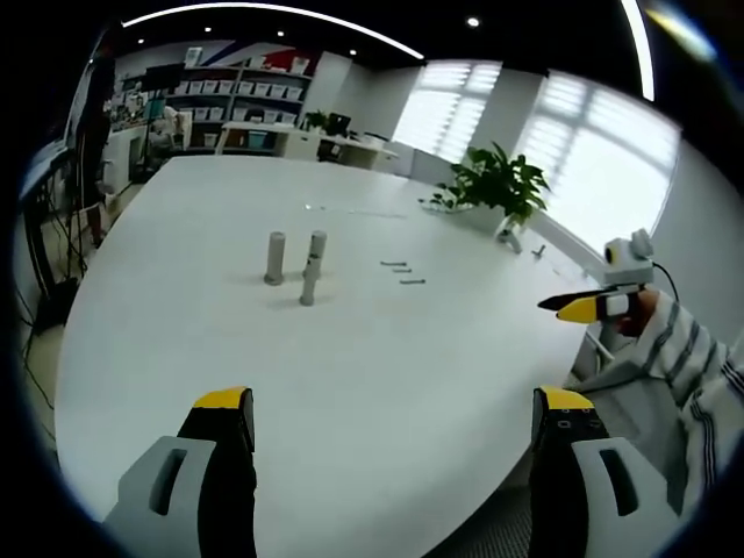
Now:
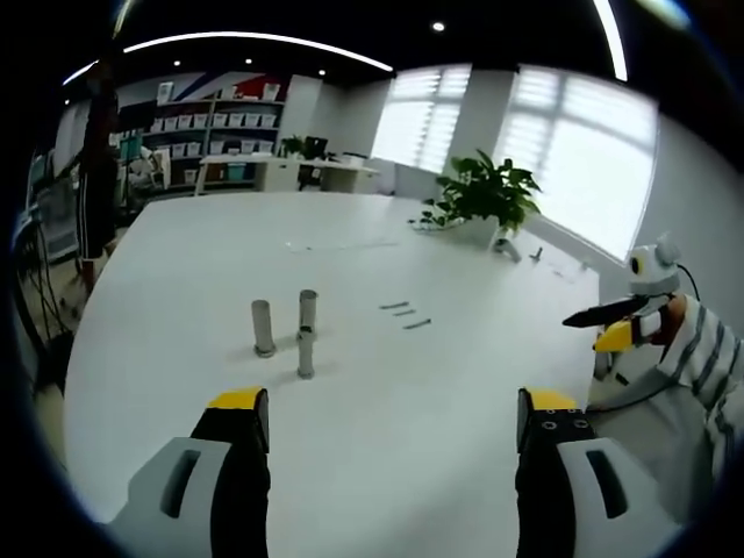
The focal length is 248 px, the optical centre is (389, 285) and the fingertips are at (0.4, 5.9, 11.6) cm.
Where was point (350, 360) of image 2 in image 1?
[347, 297]
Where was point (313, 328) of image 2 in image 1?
[319, 262]
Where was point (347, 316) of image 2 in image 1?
[350, 264]
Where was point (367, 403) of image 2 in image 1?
[358, 334]
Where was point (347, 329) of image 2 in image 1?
[348, 274]
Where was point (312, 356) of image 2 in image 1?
[314, 290]
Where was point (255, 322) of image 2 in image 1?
[269, 252]
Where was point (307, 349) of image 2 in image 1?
[311, 283]
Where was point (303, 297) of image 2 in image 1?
[315, 235]
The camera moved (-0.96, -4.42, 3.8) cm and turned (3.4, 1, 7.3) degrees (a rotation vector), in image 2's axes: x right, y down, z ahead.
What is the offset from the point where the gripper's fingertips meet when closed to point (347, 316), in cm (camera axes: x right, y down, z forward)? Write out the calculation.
In image 1: (350, 264)
Lens distortion: small
With the camera's turn undone = (350, 264) rotated by (-3.4, -1, -7.3) degrees = (344, 284)
Shift in y = 284 - 316 = -32 px
Pixels from centre = 284 - 285 = -1 px
Depth = (focal length · move down - pixels from centre · move ahead) / shift = (248 · (-4.42) - (-1) · 3.8) / (-32) = (-1096.16 - (-3.8)) / (-32) = -1092.36 / (-32) = 34.1 cm
Right of the camera ≈ -5.8 cm
Down from the camera ≈ 4.5 cm
From the fingertips = (right, down, depth) - fingertips = (-5.8, 4.5, 34.1) - (0.4, 5.9, 11.6) = (-6.2, -1.4, 22.5) cm
Would the fingertips close on that exact spot? no
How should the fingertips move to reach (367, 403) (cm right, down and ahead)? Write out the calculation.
In image 1: (358, 334)
Lens distortion: too large to triangulate
Estimated depth ≈ 22.8 cm
Right of the camera ≈ -2.1 cm
Down from the camera ≈ 12.0 cm
From the fingertips = (right, down, depth) - fingertips = (-2.1, 12.0, 22.8) - (0.4, 5.9, 11.6) = (-2.5, 6.1, 11.2) cm
Would the fingertips close on that exact spot? no
